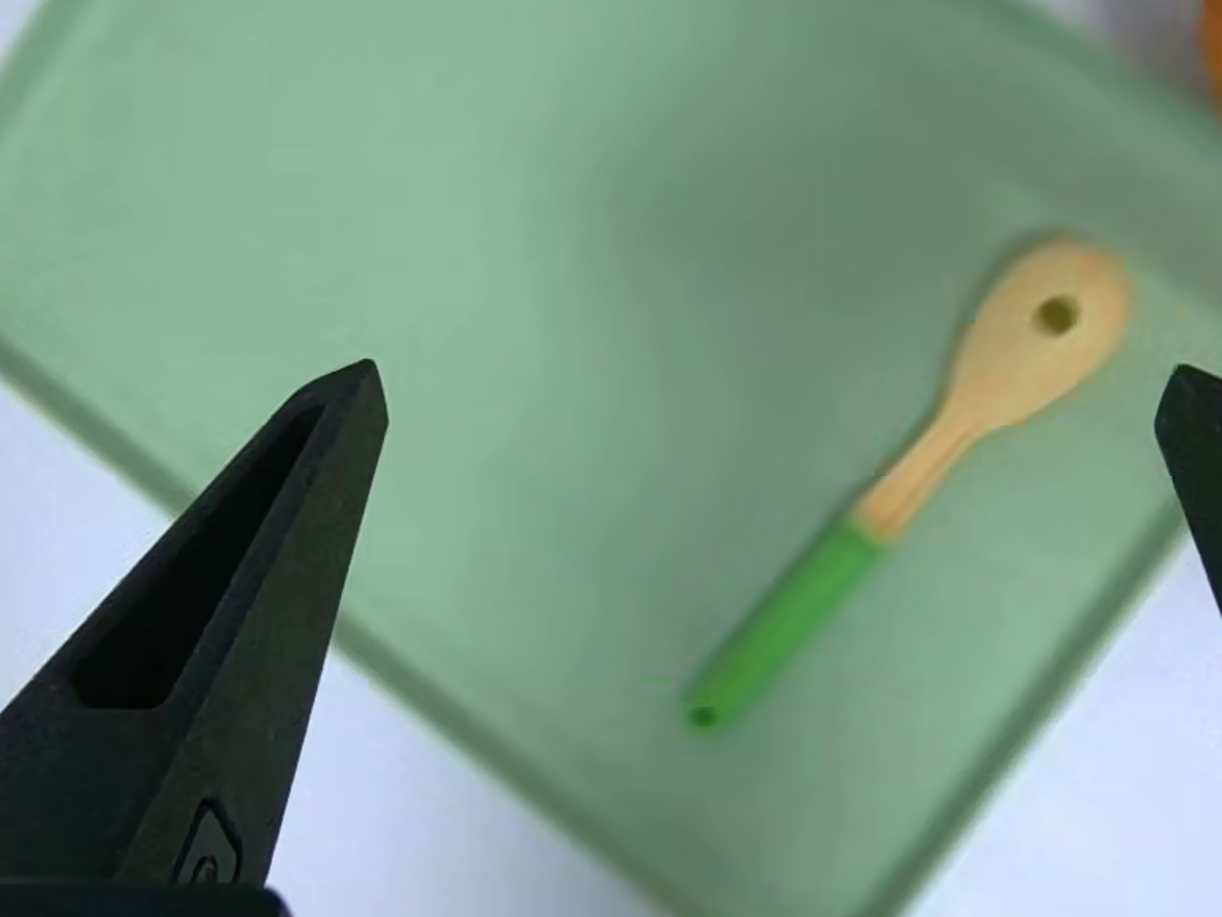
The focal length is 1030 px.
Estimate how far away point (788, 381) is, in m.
0.301
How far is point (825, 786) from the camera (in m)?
0.294
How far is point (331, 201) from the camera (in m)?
0.327
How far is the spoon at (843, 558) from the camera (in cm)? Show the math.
True span: about 17.4 cm
Edge pixels: (695, 728), (1110, 255)
Span in the image = sqrt((1110 - 695)^2 + (728 - 255)^2) = 629 px
Distance = focal length * true span / span in the image = 1030 * 17.4 / 629 = 28.5 cm
